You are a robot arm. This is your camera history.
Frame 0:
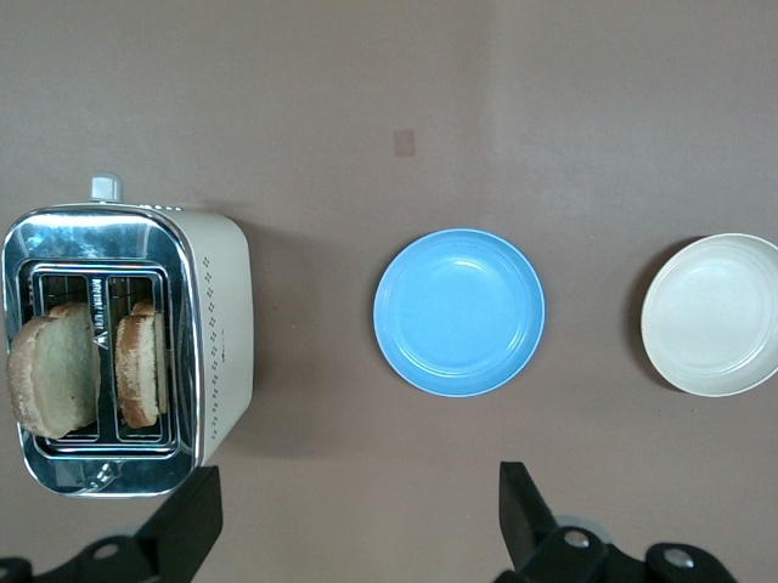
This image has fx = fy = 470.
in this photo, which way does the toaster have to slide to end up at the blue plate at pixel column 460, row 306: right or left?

right

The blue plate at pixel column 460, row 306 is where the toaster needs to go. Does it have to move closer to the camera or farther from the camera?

farther

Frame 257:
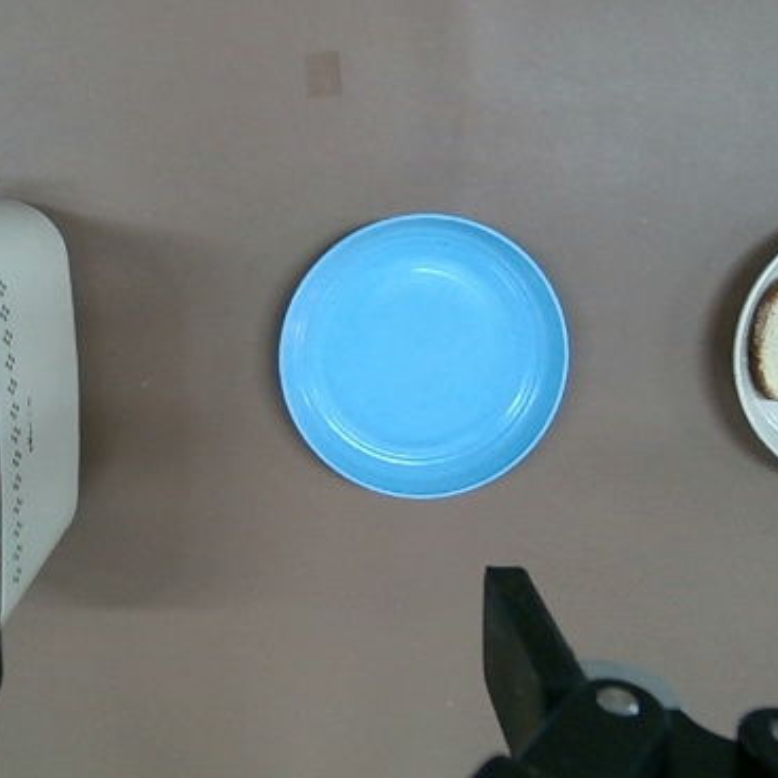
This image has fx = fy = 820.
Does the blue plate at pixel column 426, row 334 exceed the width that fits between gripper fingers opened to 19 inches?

No

